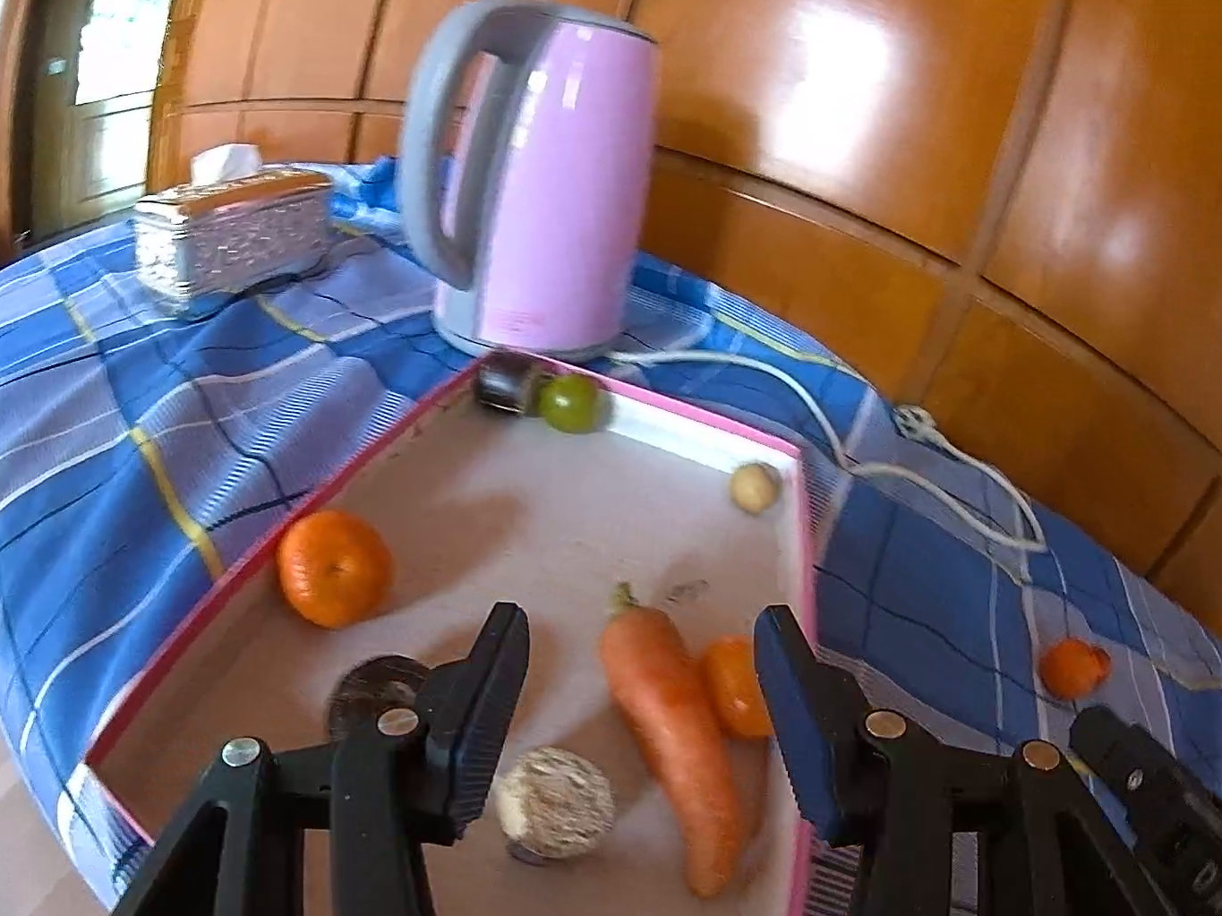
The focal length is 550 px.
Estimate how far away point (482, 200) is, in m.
0.295
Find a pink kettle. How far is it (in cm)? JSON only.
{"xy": [532, 241], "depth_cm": 31.4}
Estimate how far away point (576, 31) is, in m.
0.246
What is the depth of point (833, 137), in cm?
40.2
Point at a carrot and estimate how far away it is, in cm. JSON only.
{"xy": [655, 685], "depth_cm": 16.1}
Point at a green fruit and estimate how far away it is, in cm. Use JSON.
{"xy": [571, 398], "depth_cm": 29.4}
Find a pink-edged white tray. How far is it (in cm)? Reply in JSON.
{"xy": [487, 508], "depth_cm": 24.1}
